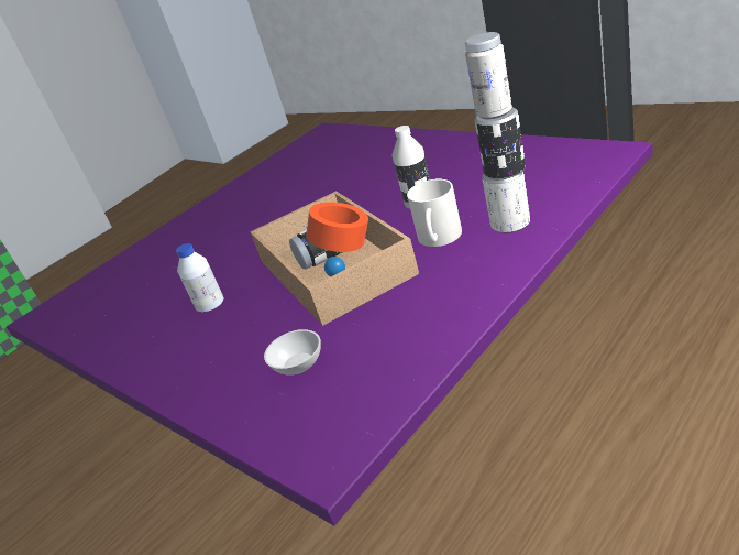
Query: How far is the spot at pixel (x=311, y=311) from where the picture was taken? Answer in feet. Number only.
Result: 3.9
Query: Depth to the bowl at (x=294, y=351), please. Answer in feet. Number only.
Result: 3.6
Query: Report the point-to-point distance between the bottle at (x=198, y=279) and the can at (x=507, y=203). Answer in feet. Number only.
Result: 1.9
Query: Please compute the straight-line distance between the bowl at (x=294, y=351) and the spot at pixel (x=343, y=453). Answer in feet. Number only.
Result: 0.8
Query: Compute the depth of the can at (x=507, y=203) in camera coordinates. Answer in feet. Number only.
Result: 4.0
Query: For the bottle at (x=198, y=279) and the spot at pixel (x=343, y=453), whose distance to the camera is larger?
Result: bottle at (x=198, y=279)
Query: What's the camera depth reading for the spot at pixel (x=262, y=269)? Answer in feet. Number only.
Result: 4.5
